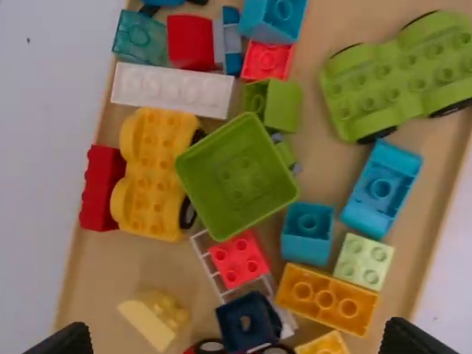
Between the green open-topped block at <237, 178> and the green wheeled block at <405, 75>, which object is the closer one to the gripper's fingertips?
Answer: The green open-topped block.
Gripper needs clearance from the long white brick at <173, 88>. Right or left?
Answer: Right.
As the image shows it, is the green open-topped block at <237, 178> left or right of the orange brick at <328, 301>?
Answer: Left.
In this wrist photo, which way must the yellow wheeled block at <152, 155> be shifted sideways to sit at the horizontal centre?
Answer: Right.
